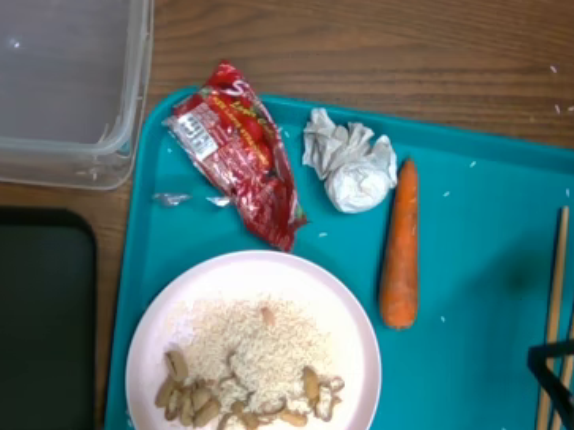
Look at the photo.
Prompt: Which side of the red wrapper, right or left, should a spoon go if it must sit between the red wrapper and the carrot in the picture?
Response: right

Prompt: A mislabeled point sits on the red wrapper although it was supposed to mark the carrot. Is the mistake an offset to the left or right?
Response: left

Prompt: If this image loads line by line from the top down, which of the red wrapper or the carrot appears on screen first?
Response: the red wrapper

